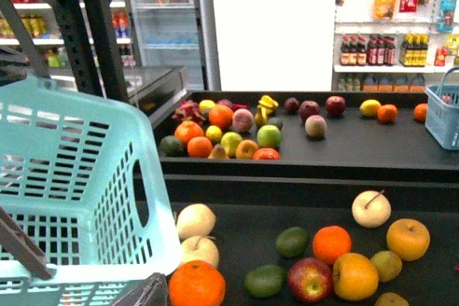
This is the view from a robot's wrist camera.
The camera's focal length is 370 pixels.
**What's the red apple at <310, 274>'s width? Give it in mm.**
Approx. 77 mm

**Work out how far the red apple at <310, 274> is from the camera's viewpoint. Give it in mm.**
Approx. 634 mm

